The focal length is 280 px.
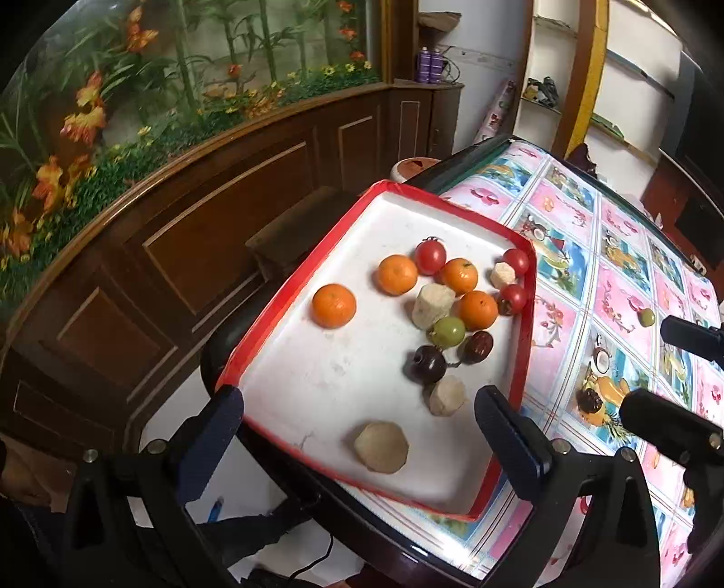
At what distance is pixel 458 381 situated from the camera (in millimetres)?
186

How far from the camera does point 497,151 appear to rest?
490mm

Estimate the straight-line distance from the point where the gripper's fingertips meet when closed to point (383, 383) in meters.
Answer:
0.085

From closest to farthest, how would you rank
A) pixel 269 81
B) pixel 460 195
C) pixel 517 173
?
pixel 460 195 < pixel 517 173 < pixel 269 81

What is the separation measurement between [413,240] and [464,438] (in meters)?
0.210

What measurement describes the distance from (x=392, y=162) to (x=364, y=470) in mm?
1577

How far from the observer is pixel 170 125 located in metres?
0.541

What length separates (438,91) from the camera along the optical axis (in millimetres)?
1105

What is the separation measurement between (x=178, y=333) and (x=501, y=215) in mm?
1050

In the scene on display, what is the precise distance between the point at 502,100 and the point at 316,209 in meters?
1.259

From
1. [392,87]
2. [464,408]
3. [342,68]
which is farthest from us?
[392,87]

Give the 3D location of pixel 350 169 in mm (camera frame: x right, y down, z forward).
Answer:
(-41, -650, 1220)

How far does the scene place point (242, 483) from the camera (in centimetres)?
76.9

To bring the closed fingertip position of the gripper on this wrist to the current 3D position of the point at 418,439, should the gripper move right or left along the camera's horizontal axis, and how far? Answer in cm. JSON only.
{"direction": "right", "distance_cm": 4.3}

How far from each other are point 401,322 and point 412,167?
0.818m

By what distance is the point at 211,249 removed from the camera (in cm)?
84.3

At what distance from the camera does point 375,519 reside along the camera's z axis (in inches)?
6.07

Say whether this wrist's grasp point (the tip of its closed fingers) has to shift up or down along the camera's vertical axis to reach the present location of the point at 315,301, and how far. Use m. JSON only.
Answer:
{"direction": "up", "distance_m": 0.039}

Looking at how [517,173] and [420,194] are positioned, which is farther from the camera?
[517,173]

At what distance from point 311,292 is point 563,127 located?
1.619 metres

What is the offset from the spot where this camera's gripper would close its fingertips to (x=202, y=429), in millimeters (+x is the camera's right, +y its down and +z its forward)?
(-48, 3, -60)

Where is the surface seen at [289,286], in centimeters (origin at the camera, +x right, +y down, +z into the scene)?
(-5.8, -1.6, 23.0)

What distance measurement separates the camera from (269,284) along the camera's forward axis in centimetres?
28.7

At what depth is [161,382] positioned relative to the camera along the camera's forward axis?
891mm

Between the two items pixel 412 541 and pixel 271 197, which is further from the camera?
pixel 271 197

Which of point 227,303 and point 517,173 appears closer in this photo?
point 517,173

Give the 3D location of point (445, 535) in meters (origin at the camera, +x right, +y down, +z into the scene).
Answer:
(0.061, 0.161, 0.140)
